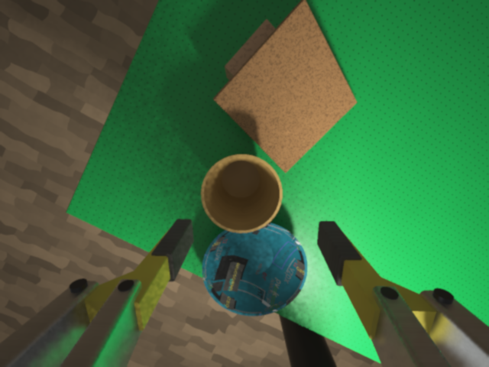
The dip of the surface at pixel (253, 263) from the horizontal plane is 0°.
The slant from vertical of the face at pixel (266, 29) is 90°.
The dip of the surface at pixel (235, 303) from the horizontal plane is 49°.
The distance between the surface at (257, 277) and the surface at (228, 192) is 15cm.
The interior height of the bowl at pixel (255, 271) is 4cm.
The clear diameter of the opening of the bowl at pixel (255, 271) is 15cm.
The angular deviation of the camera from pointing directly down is 12°.
